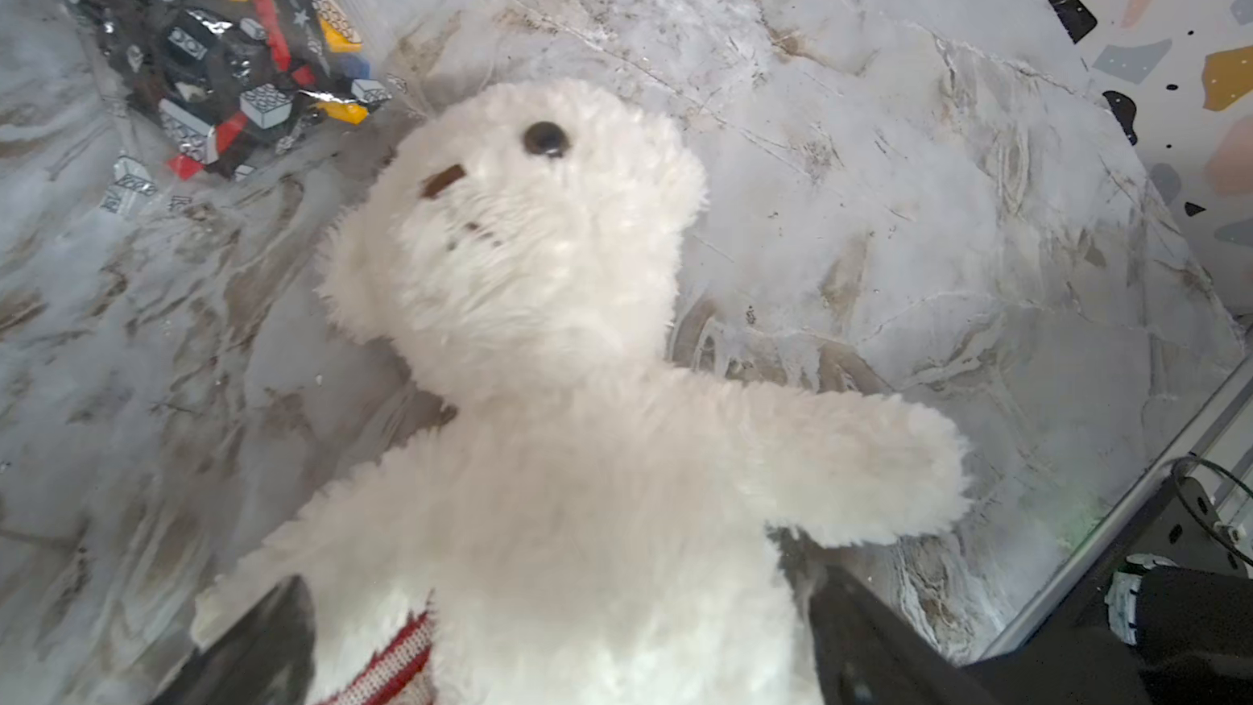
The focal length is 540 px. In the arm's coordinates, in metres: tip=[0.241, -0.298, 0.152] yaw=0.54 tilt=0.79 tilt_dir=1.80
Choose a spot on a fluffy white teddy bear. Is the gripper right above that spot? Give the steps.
Fluffy white teddy bear: pixel (572, 519)
Spot straight below the gripper: (494, 561)
Gap right in the picture ≈ 0.019 m
Gap up in the picture ≈ 0.011 m
Picture right, in the arm's axes = (cos(yaw), sin(yaw)) = (cos(0.54), sin(0.54)) = (0.858, 0.514)
Picture up, in the arm's axes = (-sin(yaw), cos(yaw)) = (-0.514, 0.858)
Move = gap right × picture right + gap up × picture up = 0.019 × (0.858, 0.514) + 0.011 × (-0.514, 0.858) = (0.011, 0.019) m
Target = tip + move = (0.241, -0.298) + (0.011, 0.019) = (0.252, -0.279) m
Length of the move = √(0.011² + 0.019²) = 0.022 m
Lined up (within 0.02 m)? 0.022 ≥ 0.02, so no
